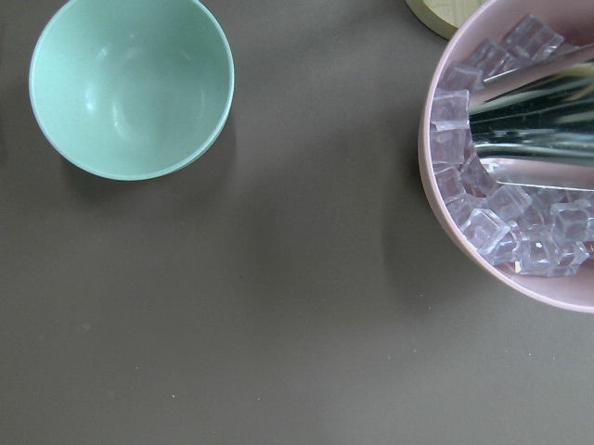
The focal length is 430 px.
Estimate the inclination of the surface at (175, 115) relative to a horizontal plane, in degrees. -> 1 degree
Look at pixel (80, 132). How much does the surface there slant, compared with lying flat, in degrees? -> 62 degrees
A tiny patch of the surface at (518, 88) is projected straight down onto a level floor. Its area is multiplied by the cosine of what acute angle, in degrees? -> 38 degrees
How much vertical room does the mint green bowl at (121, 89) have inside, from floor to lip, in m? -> 0.050 meters
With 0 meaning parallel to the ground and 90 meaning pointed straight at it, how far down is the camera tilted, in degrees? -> 87 degrees
